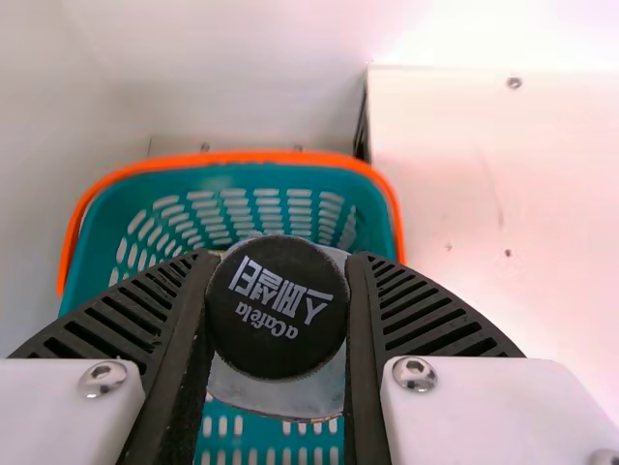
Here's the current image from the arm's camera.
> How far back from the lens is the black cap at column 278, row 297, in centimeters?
9.9 centimeters
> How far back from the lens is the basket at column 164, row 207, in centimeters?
40.0 centimeters
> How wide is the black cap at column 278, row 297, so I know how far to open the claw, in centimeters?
3.7 centimeters
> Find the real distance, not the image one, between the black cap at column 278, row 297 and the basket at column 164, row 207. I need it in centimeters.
33.7 centimeters
